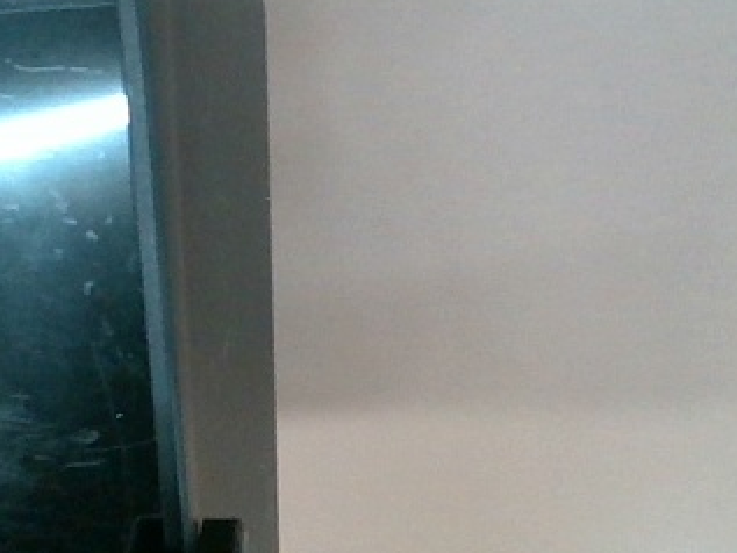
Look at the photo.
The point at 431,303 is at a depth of 41 cm.
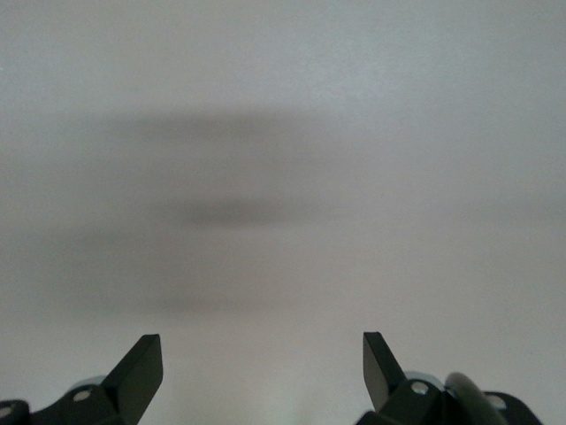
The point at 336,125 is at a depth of 40 cm.
